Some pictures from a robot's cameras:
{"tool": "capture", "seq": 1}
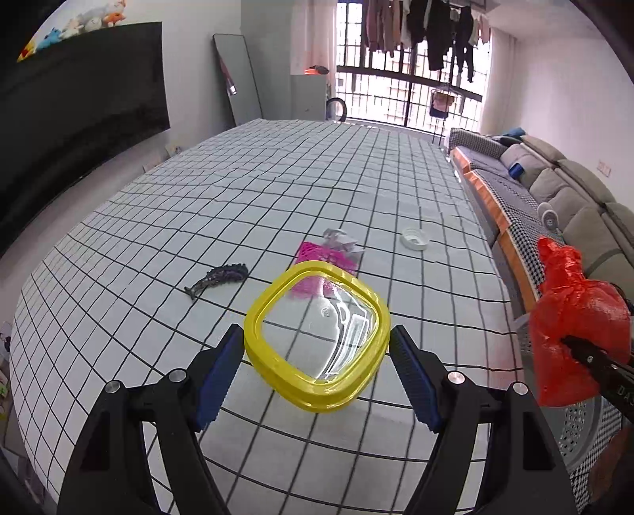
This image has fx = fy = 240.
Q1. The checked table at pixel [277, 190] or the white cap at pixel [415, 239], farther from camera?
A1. checked table

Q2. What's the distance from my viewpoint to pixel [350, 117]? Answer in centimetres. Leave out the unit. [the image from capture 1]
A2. 334.2

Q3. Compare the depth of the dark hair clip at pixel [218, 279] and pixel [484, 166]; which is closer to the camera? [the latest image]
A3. dark hair clip at pixel [218, 279]

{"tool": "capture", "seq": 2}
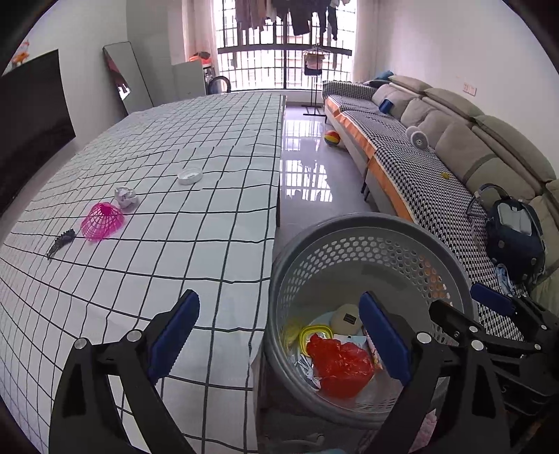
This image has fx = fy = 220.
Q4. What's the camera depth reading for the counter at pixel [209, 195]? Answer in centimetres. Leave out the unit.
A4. 27.4

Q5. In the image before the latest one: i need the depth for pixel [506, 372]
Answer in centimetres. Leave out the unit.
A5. 17.4

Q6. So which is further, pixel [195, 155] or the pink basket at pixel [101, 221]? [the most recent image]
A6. pixel [195, 155]

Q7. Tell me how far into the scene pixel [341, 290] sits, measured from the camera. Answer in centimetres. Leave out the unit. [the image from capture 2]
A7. 38.0

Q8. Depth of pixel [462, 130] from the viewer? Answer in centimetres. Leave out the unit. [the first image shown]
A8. 200.0

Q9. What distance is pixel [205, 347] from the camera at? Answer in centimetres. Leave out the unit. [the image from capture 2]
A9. 14.3

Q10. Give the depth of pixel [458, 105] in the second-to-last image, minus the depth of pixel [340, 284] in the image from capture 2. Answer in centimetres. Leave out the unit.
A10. 231.2

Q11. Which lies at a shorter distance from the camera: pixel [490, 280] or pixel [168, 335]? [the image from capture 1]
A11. pixel [168, 335]

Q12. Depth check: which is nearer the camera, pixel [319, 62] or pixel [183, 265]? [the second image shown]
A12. pixel [183, 265]

